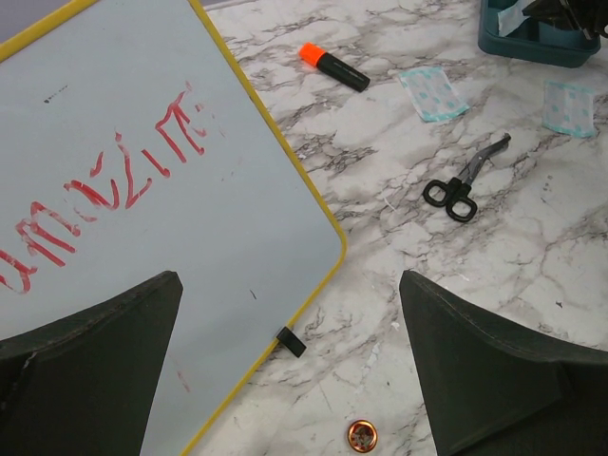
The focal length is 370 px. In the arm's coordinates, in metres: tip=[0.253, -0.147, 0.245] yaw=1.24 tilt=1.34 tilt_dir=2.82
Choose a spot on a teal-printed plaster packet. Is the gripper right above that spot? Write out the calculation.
Teal-printed plaster packet: pixel (435, 100)
Spot straight below the gripper: (300, 361)
Error right in the picture ≈ 0.175 m
Error up in the picture ≈ 0.327 m
Picture right, in the arm's axes = (cos(yaw), sin(yaw)) = (cos(1.24), sin(1.24)) = (0.325, 0.946)
Picture up, in the arm's axes = (-sin(yaw), cos(yaw)) = (-0.946, 0.325)
Move = error right · picture right + error up · picture up = 0.175 · (0.325, 0.946) + 0.327 · (-0.946, 0.325) = (-0.252, 0.272) m
Goal = tip + move = (0.253, -0.147) + (-0.252, 0.272) = (0.001, 0.125) m
Distance to move = √((-0.252)² + 0.272²) = 0.371 m
Lined up (within 0.02 m)? 0.371 ≥ 0.02, so no
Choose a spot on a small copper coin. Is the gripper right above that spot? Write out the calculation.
Small copper coin: pixel (362, 436)
Spot straight below the gripper: (300, 361)
Error right in the picture ≈ 0.055 m
Error up in the picture ≈ -0.064 m
Picture right, in the arm's axes = (cos(yaw), sin(yaw)) = (cos(1.24), sin(1.24)) = (0.325, 0.946)
Picture up, in the arm's axes = (-sin(yaw), cos(yaw)) = (-0.946, 0.325)
Move = error right · picture right + error up · picture up = 0.055 · (0.325, 0.946) + (-0.064) · (-0.946, 0.325) = (0.078, 0.031) m
Goal = tip + move = (0.253, -0.147) + (0.078, 0.031) = (0.331, -0.116) m
Distance to move = √(0.078² + 0.031²) = 0.084 m
Lined up (within 0.02 m)? 0.084 ≥ 0.02, so no
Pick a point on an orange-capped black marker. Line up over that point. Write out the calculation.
Orange-capped black marker: pixel (311, 52)
Spot straight below the gripper: (300, 361)
Error right in the picture ≈ 0.010 m
Error up in the picture ≈ 0.398 m
Picture right, in the arm's axes = (cos(yaw), sin(yaw)) = (cos(1.24), sin(1.24)) = (0.325, 0.946)
Picture up, in the arm's axes = (-sin(yaw), cos(yaw)) = (-0.946, 0.325)
Move = error right · picture right + error up · picture up = 0.010 · (0.325, 0.946) + 0.398 · (-0.946, 0.325) = (-0.373, 0.139) m
Goal = tip + move = (0.253, -0.147) + (-0.373, 0.139) = (-0.120, -0.008) m
Distance to move = √((-0.373)² + 0.139²) = 0.398 m
Already lined up (within 0.02 m)? 0.398 ≥ 0.02, so no
